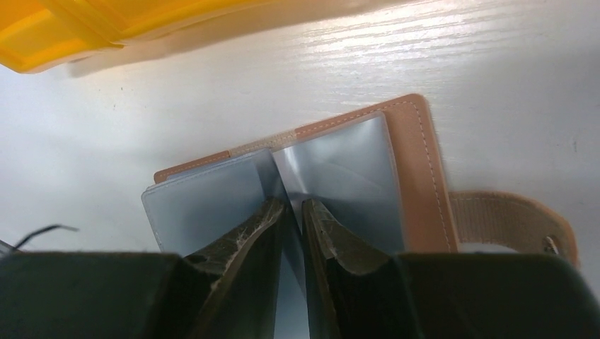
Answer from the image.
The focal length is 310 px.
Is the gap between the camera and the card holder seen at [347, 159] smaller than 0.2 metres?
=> Yep
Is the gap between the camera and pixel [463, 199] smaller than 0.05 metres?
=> Nope
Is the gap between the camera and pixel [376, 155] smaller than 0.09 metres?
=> Nope
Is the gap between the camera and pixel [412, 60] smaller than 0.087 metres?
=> Nope
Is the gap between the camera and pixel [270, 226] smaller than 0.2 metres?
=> Yep
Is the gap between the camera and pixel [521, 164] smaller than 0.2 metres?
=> Yep
